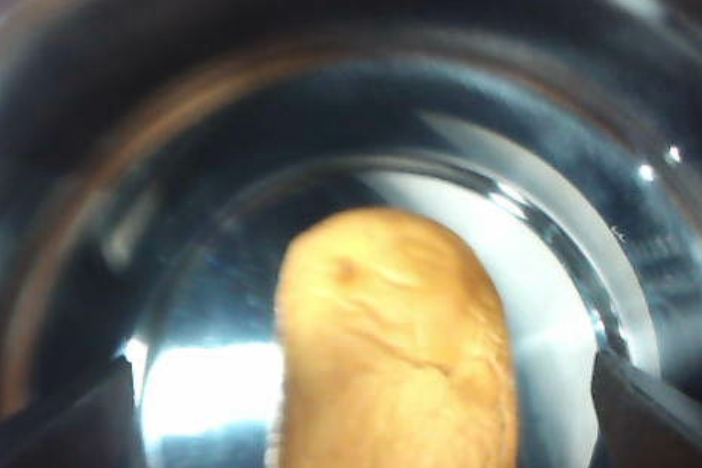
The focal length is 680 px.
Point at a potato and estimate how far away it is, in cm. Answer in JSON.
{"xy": [391, 455], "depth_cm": 12.5}
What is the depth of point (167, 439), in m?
0.179
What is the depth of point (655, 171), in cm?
15.9
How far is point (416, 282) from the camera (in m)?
0.134
